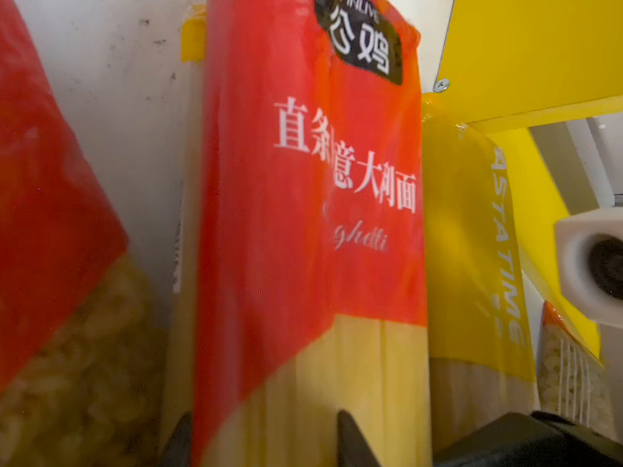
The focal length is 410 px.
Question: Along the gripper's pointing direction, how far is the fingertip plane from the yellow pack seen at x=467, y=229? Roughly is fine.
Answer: 129 millimetres

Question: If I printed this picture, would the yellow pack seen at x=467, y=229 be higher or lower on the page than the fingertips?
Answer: higher

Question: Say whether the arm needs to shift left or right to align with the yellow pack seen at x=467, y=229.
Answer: right

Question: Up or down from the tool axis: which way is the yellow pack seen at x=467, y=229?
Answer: down

